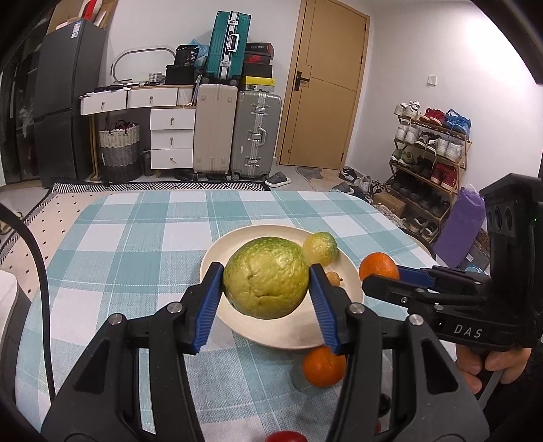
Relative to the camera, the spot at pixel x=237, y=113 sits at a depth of 5.2 feet.
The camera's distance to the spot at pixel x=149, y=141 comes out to 5.6 feet.
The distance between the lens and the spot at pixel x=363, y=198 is 6.5 feet.
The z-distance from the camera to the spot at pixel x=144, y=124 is 5.2 feet.
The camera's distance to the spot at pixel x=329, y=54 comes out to 6.2 feet.
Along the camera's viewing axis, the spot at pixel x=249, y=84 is 5.2 feet out.
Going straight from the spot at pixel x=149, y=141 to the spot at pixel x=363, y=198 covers 7.2 feet.
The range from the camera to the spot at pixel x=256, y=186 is 5.8 feet.
